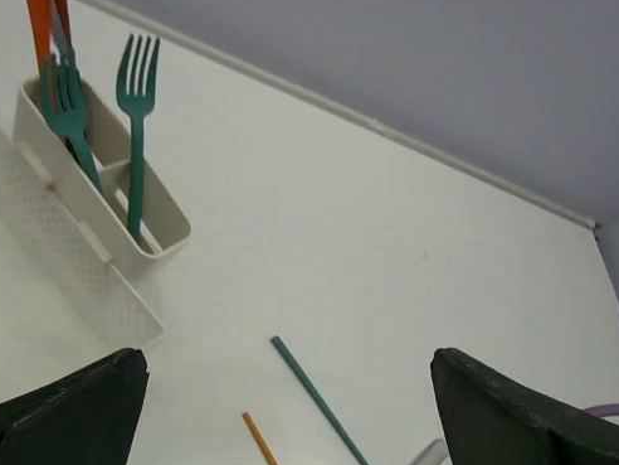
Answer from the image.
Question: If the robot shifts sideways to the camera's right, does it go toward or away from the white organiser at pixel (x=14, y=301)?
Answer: Away from

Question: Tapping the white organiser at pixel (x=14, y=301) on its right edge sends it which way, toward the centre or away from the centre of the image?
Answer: Away from the centre

